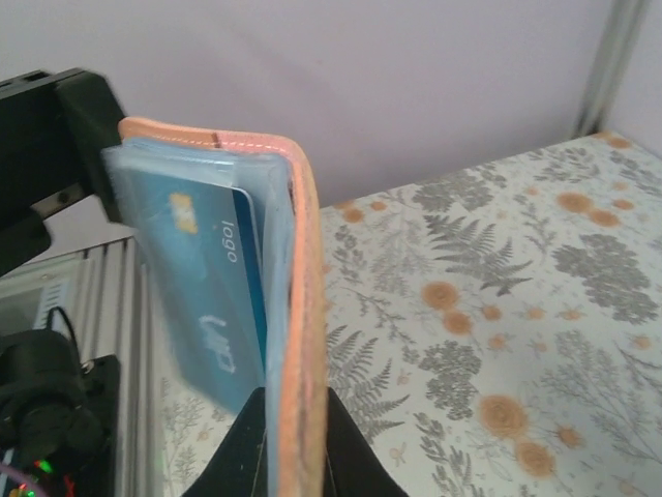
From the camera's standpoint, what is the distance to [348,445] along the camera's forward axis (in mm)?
65

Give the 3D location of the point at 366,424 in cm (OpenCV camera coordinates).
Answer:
(3.3, 16.5, 42.0)

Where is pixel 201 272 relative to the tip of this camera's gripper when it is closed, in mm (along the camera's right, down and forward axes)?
(-31, -28, 30)

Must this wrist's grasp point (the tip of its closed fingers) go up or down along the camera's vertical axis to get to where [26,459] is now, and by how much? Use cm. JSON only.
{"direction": "down", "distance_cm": 13.3}

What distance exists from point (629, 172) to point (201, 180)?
2.245 ft

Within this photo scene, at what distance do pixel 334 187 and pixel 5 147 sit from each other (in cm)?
53.5

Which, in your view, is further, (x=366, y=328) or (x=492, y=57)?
(x=492, y=57)

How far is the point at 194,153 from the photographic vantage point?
116 mm

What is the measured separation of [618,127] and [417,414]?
0.56 meters

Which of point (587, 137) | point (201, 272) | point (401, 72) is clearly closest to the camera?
point (201, 272)

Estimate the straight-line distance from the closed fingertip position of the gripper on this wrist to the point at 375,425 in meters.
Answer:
0.35

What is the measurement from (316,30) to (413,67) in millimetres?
143

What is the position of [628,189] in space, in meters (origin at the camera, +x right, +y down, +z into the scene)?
(0.384, -0.076, 0.611)

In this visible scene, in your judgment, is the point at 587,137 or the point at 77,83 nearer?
the point at 77,83

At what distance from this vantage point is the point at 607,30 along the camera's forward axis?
63.6cm

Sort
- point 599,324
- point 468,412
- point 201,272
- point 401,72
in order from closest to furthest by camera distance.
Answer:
point 201,272 → point 468,412 → point 599,324 → point 401,72

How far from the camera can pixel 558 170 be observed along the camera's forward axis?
0.65 meters

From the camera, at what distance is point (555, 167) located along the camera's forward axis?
0.66 meters

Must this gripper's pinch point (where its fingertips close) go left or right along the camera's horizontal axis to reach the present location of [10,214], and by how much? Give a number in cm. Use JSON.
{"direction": "left", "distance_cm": 13.0}

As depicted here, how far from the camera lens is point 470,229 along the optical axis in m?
0.59

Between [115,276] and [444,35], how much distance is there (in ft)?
1.75

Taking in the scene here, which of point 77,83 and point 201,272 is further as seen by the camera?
point 77,83

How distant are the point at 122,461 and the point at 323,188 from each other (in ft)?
1.44

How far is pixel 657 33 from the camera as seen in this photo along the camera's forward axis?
60.6cm

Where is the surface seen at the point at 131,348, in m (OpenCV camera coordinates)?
(-0.235, 0.117, 0.500)

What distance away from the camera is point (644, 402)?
41.5cm

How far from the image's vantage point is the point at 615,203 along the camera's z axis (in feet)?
1.96
